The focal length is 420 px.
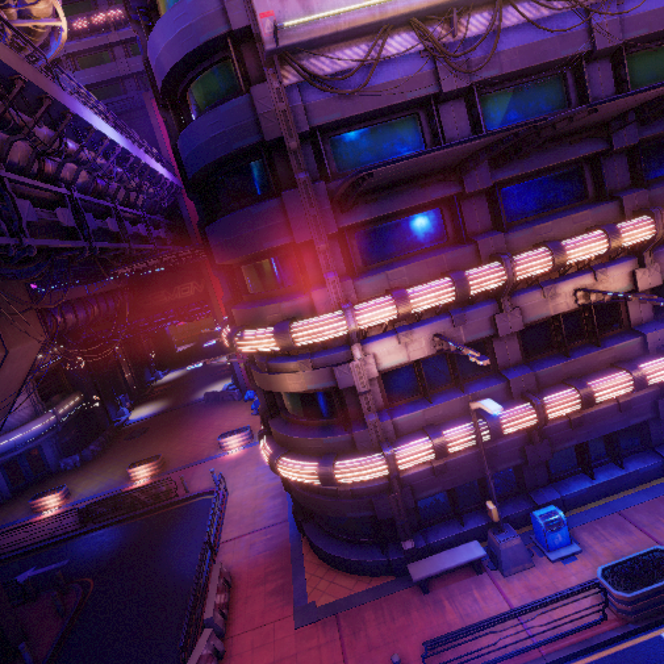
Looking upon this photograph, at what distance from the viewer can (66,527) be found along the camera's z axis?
77.5 ft

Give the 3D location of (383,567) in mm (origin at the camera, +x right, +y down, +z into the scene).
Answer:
(1713, 7962, 15002)

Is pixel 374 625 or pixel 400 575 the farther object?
pixel 400 575

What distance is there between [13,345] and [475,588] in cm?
1860

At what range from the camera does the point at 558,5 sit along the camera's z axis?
11.9 metres

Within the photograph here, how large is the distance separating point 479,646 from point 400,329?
29.0ft

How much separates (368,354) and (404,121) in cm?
741

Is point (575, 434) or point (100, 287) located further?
point (100, 287)

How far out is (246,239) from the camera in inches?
503

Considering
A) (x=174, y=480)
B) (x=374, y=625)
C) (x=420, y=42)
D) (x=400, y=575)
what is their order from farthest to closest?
(x=174, y=480) → (x=400, y=575) → (x=374, y=625) → (x=420, y=42)

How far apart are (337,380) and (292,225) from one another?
4935 mm

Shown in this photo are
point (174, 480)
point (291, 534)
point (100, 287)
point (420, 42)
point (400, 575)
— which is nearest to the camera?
point (420, 42)

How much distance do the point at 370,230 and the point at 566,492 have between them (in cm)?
1152

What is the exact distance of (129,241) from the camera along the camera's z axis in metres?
22.6

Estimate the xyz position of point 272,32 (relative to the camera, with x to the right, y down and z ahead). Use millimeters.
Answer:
(-1534, -7731, 10277)

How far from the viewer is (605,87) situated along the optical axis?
1330cm

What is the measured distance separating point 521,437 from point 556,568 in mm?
3870

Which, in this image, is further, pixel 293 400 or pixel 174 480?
pixel 174 480

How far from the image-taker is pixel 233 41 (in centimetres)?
1144

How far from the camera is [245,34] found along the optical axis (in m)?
11.2

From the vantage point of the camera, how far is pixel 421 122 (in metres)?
12.8

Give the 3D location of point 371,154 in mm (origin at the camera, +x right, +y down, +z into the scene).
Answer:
(1221, -5625, 12936)

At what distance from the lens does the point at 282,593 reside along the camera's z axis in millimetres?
15588
